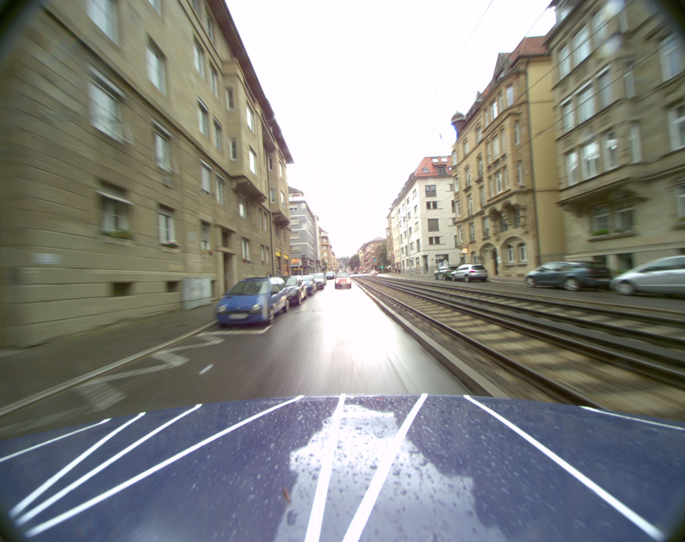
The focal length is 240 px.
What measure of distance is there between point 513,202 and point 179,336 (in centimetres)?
2544

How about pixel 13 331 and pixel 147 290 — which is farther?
pixel 147 290

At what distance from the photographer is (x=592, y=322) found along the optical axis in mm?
6465

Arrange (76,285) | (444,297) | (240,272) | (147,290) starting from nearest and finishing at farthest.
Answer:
(76,285)
(147,290)
(444,297)
(240,272)

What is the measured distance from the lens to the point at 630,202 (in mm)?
13679

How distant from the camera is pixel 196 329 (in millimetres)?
7008

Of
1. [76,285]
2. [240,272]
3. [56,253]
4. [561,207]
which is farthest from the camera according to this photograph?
[561,207]

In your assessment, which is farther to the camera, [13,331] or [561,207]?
[561,207]

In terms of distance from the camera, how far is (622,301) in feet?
30.1

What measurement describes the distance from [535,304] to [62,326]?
45.9ft

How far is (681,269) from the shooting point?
8309 millimetres

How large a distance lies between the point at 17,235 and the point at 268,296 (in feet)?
17.7

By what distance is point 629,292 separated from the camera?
9757 mm

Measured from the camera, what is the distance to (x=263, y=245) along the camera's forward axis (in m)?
20.9

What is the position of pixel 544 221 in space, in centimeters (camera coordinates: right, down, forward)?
(1691, -438, 2025)

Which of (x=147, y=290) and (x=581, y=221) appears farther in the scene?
(x=581, y=221)

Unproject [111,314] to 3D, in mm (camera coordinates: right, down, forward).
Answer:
(-6712, 1186, 6962)

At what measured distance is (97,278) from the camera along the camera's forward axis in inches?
260

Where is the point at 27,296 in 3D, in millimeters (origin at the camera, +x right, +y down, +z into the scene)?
(-6756, 475, 5143)

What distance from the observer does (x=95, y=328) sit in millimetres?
6506

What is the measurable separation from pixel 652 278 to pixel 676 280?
66 cm

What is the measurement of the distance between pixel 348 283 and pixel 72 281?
18821 millimetres

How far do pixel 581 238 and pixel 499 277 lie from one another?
29.9 ft
